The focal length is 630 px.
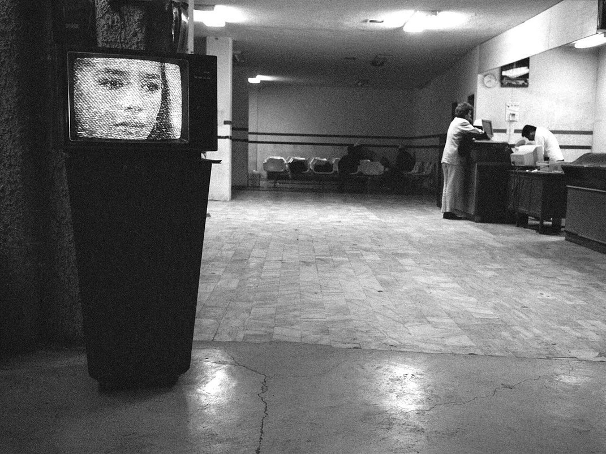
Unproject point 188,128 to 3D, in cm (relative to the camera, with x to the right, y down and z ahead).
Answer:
(-39, -34, 215)

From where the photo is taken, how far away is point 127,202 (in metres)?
2.13

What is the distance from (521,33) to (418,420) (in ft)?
27.5

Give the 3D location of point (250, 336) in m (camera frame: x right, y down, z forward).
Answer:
(-0.25, 0.52, 2.98)

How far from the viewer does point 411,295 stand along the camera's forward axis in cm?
396

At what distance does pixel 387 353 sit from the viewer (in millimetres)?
2749

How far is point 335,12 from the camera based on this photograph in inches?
339

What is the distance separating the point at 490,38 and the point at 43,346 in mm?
9426

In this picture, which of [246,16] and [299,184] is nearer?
[246,16]

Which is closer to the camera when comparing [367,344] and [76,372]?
[76,372]

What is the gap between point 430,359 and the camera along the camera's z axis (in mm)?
2665

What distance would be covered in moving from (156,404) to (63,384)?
1.37 ft

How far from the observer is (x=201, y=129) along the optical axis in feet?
7.10

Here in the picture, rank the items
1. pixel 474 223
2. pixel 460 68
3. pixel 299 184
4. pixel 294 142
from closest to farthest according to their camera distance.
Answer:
pixel 474 223
pixel 460 68
pixel 299 184
pixel 294 142

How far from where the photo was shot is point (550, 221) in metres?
7.76

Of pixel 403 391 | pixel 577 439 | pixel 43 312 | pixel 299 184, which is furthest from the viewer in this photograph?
pixel 299 184

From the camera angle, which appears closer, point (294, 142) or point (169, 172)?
point (169, 172)

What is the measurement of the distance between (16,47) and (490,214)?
682cm

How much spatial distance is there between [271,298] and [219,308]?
0.39 meters

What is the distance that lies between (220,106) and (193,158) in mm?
9022

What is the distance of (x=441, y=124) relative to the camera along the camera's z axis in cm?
1510

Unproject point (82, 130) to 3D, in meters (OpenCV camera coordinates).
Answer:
(-0.72, -0.32, 2.07)

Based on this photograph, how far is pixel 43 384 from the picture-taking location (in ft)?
7.61
